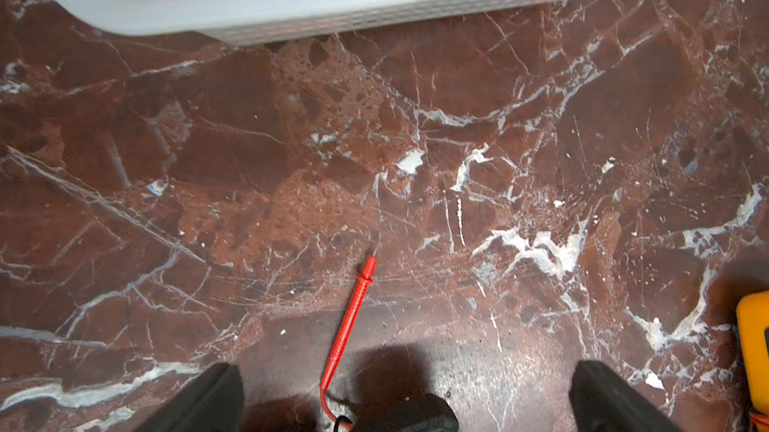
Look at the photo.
Q1. What's the approach-axis offset to the red probe near (365,279) from the fingertips, in inches?
A1. 4.7

Q2. In order to align with the red probe near (365,279), should the arm translate left or right?
A2. left

